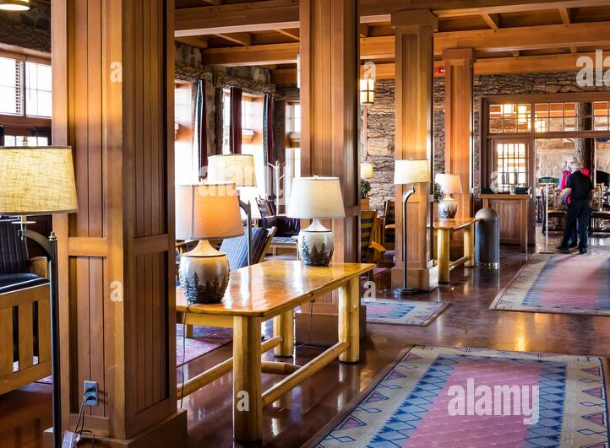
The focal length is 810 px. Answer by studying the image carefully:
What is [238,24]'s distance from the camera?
1048 centimetres

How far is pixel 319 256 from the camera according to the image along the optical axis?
234 inches

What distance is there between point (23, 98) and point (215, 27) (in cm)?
268

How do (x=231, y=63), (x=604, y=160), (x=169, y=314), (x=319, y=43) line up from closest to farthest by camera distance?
(x=169, y=314), (x=319, y=43), (x=231, y=63), (x=604, y=160)

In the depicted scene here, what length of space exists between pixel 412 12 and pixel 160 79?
6.48m

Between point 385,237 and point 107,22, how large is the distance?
34.5 ft

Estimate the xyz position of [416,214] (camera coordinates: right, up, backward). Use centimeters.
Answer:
(132, 11, -978)

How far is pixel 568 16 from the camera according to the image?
1164 centimetres

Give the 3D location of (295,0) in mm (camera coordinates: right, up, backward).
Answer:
(-130, 2844, -10270)

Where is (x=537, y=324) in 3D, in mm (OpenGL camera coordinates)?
(2129, -924, -7611)

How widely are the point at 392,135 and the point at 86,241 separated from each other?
14.5m

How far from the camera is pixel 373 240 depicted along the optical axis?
470 inches

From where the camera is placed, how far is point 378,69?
15.9 meters

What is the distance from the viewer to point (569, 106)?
52.6 feet

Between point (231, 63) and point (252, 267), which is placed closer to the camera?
point (252, 267)

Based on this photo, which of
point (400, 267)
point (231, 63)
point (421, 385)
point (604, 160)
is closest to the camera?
point (421, 385)

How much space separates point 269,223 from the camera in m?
11.2

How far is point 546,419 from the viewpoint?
15.4 feet

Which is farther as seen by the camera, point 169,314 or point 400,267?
point 400,267

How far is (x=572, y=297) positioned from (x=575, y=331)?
78.4 inches

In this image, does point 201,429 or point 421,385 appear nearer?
point 201,429

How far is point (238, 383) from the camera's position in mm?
4277

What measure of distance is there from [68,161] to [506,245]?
40.3 ft
